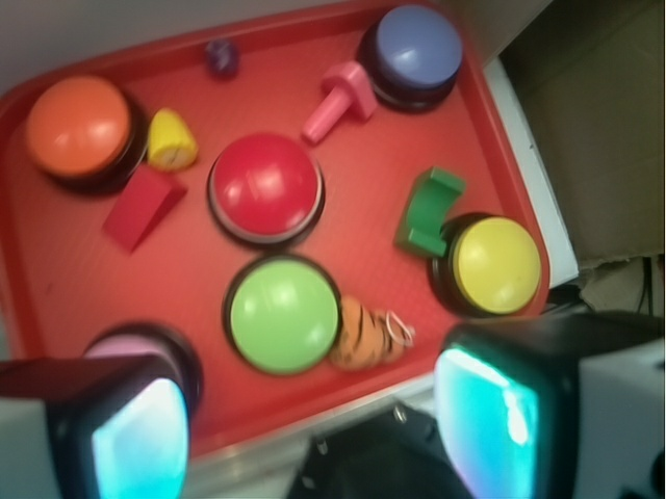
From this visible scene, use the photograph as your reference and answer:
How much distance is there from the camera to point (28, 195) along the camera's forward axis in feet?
0.813

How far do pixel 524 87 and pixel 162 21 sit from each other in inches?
12.89

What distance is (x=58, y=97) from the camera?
0.227 meters

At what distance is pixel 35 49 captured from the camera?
0.739 ft

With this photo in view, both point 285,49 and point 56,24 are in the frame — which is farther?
point 285,49

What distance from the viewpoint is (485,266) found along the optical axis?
0.249 metres

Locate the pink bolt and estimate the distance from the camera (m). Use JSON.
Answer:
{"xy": [338, 97], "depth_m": 0.260}

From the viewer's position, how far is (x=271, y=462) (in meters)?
0.249

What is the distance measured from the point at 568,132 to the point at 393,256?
0.661ft

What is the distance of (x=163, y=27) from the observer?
25.0 cm

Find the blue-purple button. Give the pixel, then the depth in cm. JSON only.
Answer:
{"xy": [417, 51], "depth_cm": 25.9}

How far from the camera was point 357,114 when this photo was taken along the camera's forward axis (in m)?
0.279

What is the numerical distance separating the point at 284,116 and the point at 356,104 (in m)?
0.059

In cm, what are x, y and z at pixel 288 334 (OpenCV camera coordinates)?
(-1.8, 5.3, 22.6)

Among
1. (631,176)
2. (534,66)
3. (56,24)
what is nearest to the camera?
(56,24)

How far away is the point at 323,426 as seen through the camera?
0.824ft

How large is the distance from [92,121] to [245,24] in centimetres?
14.0

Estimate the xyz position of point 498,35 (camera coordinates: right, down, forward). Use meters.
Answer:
(0.149, -0.178, 0.263)

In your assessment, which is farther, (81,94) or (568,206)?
(568,206)
